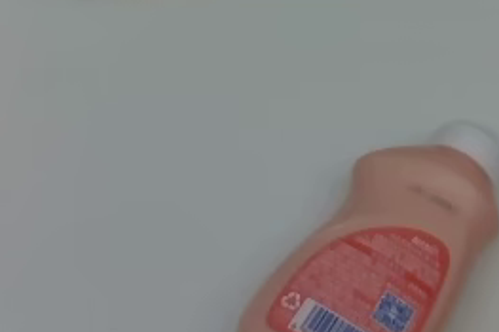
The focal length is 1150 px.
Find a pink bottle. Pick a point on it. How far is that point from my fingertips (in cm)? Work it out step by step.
Where the fingertips would meet: at (280, 325), depth ~ 12.4 cm
Pink bottle: at (342, 327), depth ~ 35.4 cm
Forward = object depth - fingertip depth = 35.4 - 12.4 = 23.0 cm
Right of the fingertips ~ 2.5 cm
Down from the fingertips ~ 5.7 cm
Straight-line distance = sqrt(forward**2 + right**2 + down**2) = sqrt(23.0**2 + 2.5**2 + 5.7**2) = 23.8 cm
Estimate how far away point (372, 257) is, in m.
0.37
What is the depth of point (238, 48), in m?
0.45
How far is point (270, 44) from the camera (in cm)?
45.2
